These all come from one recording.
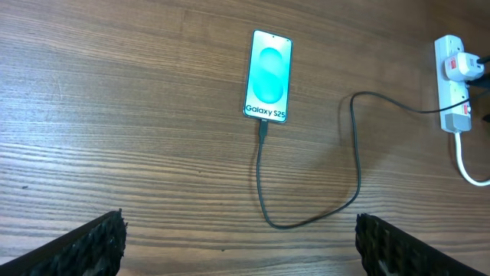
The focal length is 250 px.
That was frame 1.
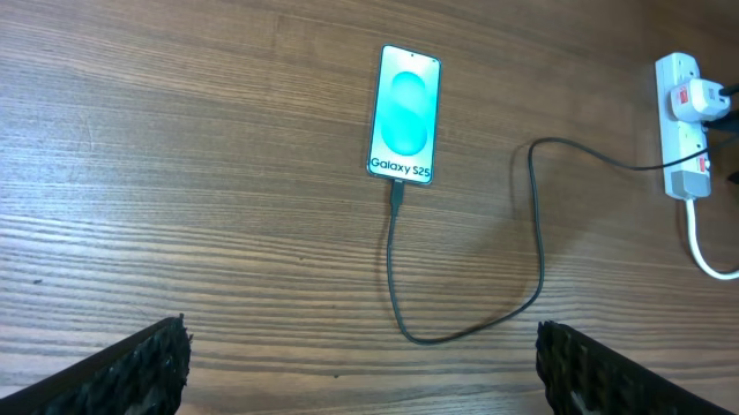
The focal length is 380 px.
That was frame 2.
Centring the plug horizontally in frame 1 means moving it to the left.
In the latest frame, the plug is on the right.
